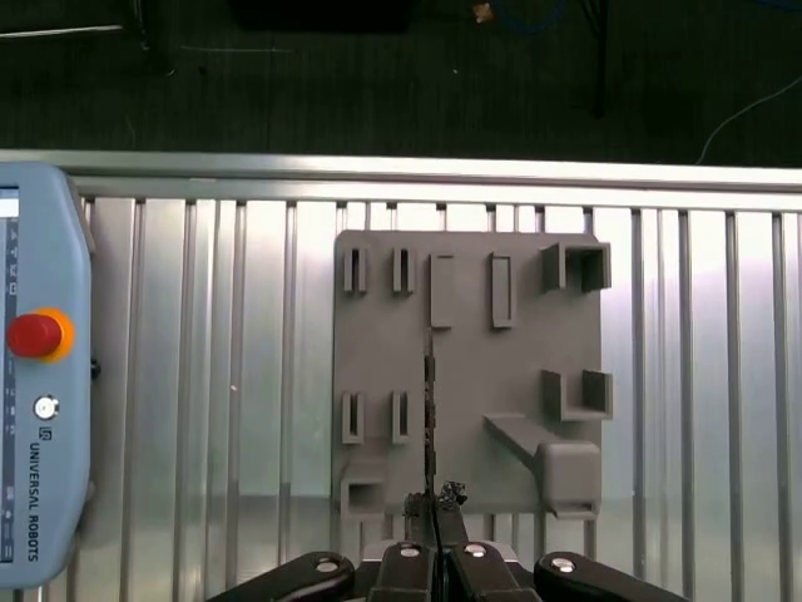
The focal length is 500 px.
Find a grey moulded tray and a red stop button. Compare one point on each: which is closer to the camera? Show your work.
Grey moulded tray: pixel (508, 301), depth ≈ 37.8 cm
Red stop button: pixel (34, 335), depth ≈ 32.0 cm
Compare the depths: 32.0 < 37.8
Closer: red stop button
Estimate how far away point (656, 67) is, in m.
1.269
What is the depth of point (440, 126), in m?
1.224
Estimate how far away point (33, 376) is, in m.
0.338
